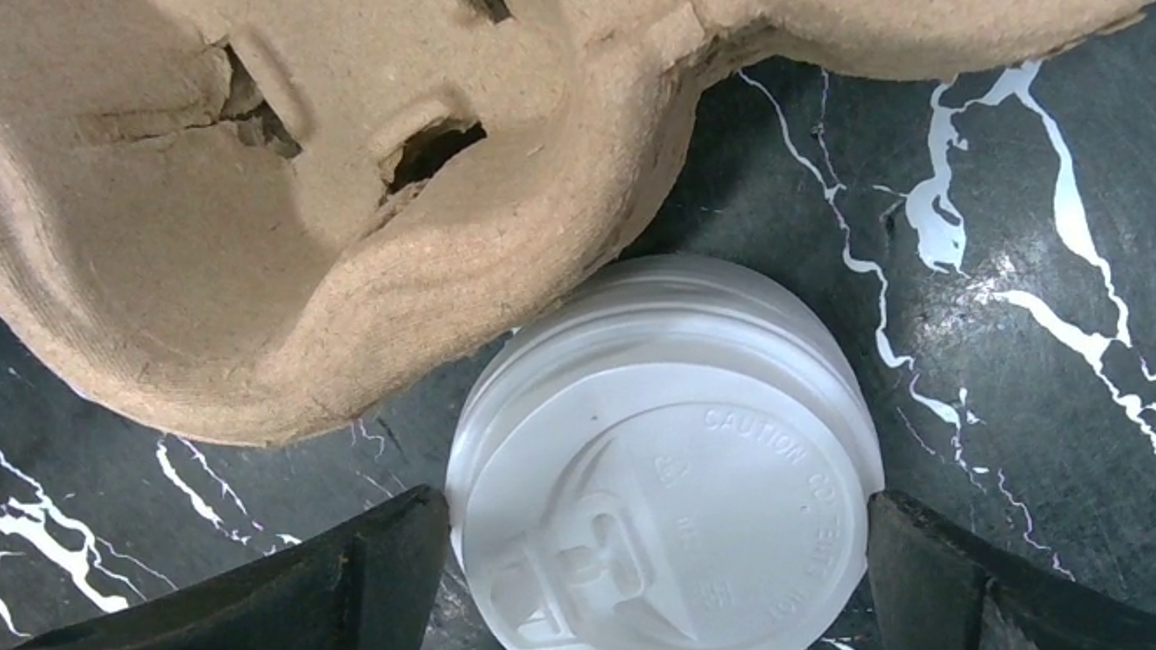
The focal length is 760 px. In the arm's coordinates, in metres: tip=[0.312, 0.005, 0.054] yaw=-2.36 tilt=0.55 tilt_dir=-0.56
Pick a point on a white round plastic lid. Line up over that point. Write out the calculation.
White round plastic lid: at (661, 545)
Spot straight below the gripper: (651, 503)
Offset right in the image ~ 0.002 m
Offset up in the image ~ -0.005 m
Image right, in the arm's axes = (cos(yaw), sin(yaw)) = (cos(-2.36), sin(-2.36)) = (-0.710, -0.704)
Image up, in the arm's axes = (-sin(yaw), cos(yaw)) = (0.704, -0.710)
Move = offset right * image right + offset up * image up = 0.002 * (-0.710, -0.704) + (-0.005) * (0.704, -0.710) = (-0.005, 0.002) m
New position = tip + move = (0.312, 0.005) + (-0.005, 0.002) = (0.307, 0.007) m
Length of the move = sqrt((-0.005)**2 + 0.002**2) = 0.005 m
Lined up before moving (within 0.02 m)? 0.005 < 0.02, so yes
